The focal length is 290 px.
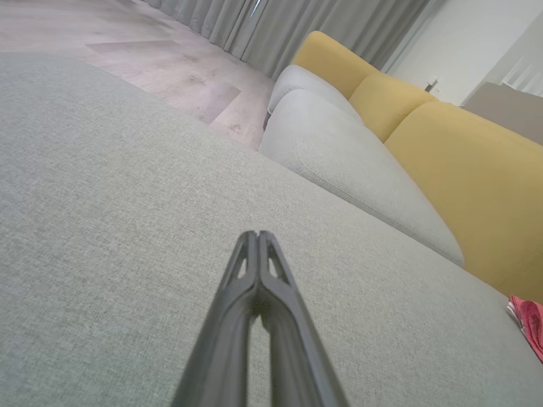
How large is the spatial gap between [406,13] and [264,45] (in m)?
1.512

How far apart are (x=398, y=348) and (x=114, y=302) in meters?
0.231

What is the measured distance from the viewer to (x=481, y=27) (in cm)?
196.4

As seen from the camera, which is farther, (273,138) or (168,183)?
(273,138)

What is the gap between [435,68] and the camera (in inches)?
88.46

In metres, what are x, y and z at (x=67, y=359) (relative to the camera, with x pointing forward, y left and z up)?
(0.129, 0.097, -0.074)

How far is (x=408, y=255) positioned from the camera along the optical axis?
1.368ft

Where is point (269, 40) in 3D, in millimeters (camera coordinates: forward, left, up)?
(3318, 23, 1808)

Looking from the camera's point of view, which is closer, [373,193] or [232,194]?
[232,194]

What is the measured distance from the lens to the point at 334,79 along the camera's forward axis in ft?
8.648

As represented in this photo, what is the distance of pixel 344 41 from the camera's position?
328.6cm

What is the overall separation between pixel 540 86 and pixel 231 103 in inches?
68.61

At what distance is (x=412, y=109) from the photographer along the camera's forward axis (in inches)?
64.12

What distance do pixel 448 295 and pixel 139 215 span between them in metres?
0.385

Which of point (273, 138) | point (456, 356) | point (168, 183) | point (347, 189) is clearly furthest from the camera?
point (273, 138)

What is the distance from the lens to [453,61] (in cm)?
206.9

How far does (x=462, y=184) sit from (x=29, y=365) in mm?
1155

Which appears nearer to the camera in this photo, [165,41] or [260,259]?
[260,259]

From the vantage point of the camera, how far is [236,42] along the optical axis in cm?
333.2

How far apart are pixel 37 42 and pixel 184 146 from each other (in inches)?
52.82

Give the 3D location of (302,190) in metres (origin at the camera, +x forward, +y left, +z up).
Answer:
(0.414, -0.042, 0.018)

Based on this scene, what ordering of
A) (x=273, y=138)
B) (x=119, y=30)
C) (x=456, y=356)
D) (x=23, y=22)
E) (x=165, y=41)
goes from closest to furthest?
1. (x=456, y=356)
2. (x=273, y=138)
3. (x=23, y=22)
4. (x=119, y=30)
5. (x=165, y=41)

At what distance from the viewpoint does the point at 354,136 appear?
3.520ft
